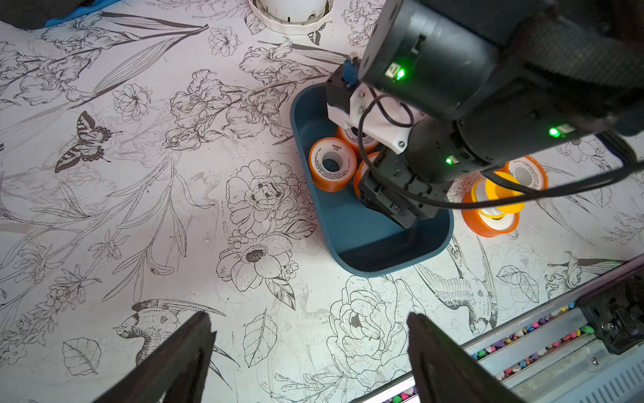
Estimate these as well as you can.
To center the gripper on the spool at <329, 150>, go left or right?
Confirmed: right.
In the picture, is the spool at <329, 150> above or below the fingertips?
The spool at <329, 150> appears above the fingertips in the picture.
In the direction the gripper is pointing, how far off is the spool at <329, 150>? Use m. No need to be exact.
Around 0.26 m to go.
